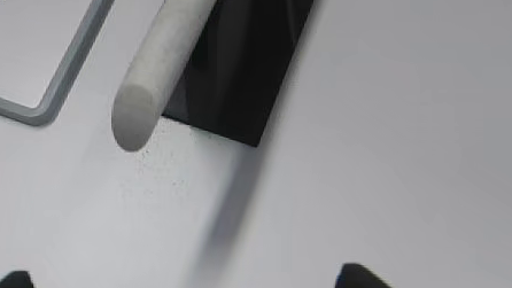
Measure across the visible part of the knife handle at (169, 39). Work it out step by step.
Real span ≈ 2.0 cm
Edge pixels: (148, 29), (192, 51)
Span in pixels = √((192 - 148)² + (51 - 29)²) = 49 px
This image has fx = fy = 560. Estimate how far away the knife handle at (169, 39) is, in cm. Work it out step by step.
Distance = focal length × real span / span in pixels = 560 × 2.0 / 49 = 22.9 cm
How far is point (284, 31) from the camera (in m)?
0.373
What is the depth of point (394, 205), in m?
0.354
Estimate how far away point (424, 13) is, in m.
0.394
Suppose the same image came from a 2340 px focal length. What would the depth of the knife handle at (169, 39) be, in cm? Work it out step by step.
Distance = focal length × real span / span in pixels = 2340 × 2.0 / 49 = 95.5 cm
